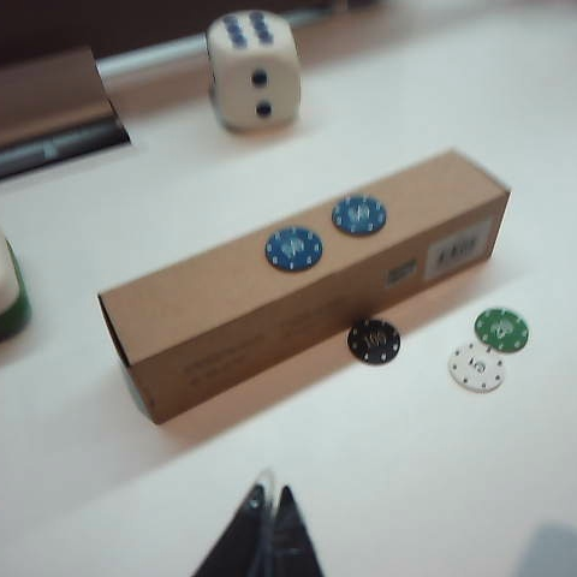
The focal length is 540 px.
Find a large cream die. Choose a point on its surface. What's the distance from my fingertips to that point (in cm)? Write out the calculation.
Where the fingertips would meet: at (269, 508), depth ≈ 9.5 cm
Large cream die: at (250, 71), depth ≈ 51.4 cm
Ahead = object depth − fingertip depth = 51.4 − 9.5 = 41.9 cm
Right of the fingertips ≈ -5.9 cm
Down from the fingertips ≈ -24.3 cm
Total distance = √(ahead² + right² + down²) = √(41.9² + (-5.9)² + (-24.3)²) = 48.8 cm
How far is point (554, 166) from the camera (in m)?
0.525
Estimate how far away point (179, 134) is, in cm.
56.3
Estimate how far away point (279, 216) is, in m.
0.485
